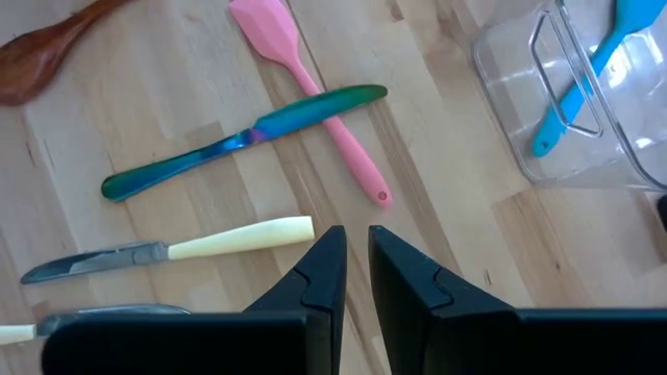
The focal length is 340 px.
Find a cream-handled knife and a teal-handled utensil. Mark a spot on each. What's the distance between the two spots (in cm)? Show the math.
Cream-handled knife: at (278, 232), depth ~ 25.7 cm
Teal-handled utensil: at (314, 109), depth ~ 26.3 cm
Difference across the image ~ 9.8 cm
Depth difference = 26.3 - 25.7 = 0.6 cm
Distance = sqrt(difference across the image**2 + depth difference**2) = sqrt(9.8**2 + 0.6**2) = 9.8 cm
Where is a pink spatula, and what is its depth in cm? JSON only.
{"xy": [263, 16], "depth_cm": 27.4}
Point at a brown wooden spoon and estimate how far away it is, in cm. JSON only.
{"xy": [33, 55], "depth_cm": 25.4}
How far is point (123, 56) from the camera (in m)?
0.268
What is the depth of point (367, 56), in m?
0.281
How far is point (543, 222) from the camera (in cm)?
27.7
